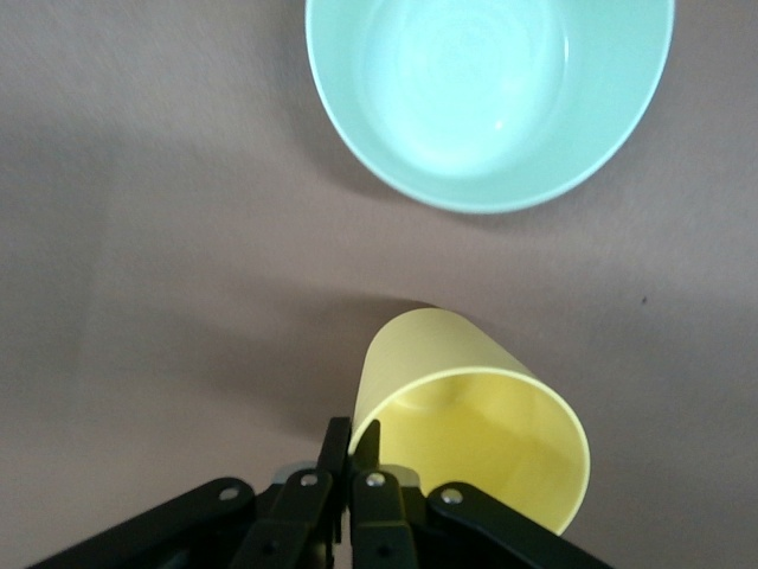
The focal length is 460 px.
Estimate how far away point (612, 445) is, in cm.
23.2
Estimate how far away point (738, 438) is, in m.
0.232
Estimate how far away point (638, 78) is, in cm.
15.8
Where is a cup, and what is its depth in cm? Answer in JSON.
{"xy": [474, 415], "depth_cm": 19.9}
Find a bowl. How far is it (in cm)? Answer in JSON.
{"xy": [485, 95], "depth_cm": 19.4}
